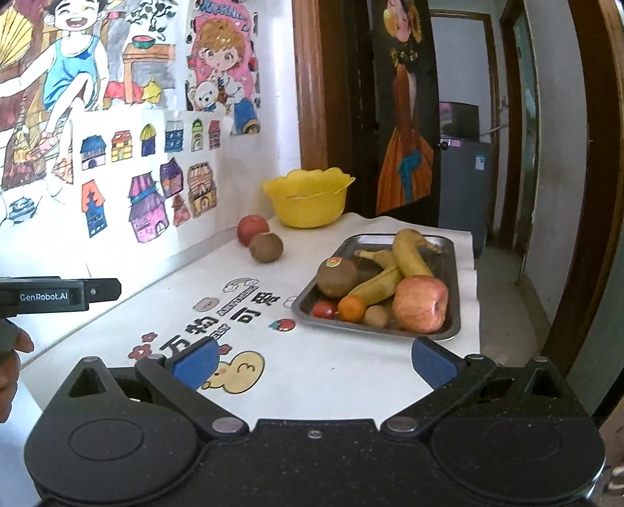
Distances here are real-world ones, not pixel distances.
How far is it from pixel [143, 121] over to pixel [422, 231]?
Straight line: 2.0 ft.

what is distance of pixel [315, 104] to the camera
Depth: 2.3 ft.

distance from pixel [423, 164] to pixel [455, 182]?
My estimate is 1.9 ft.

